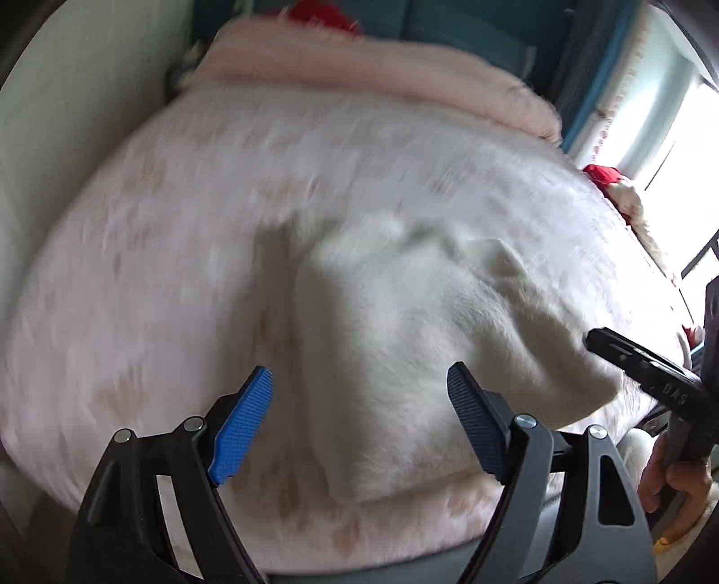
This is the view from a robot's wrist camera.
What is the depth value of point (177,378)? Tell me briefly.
Maybe 17.1 cm.

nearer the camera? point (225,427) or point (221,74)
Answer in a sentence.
That would be point (225,427).

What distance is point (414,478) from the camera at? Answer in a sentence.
I'd estimate 12.8 cm.

